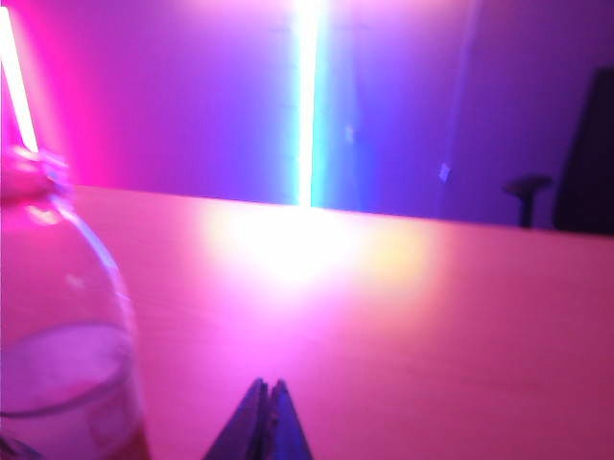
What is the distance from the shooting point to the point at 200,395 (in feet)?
1.186

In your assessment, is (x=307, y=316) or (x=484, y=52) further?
(x=484, y=52)

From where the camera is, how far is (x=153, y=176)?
224.8 centimetres

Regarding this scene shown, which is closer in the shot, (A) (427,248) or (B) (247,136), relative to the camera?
(A) (427,248)

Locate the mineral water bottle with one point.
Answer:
(57, 326)

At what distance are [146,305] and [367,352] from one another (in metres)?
0.257

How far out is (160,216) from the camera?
773 mm

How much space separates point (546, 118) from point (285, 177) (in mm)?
1089

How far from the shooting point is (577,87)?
1544 millimetres

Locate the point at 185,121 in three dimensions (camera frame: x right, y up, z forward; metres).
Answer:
(-0.603, 0.511, 2.079)

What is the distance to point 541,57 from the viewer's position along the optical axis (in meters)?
1.552

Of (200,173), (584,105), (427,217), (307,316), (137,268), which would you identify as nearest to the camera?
(307,316)

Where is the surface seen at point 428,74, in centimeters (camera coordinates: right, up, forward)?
(45.0, 60.0, 170.1)

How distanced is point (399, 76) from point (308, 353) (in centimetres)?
155.2

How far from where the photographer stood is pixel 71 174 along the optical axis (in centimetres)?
239.8

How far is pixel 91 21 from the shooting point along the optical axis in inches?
79.92

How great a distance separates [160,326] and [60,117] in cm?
224.8

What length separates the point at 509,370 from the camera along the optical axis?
383mm
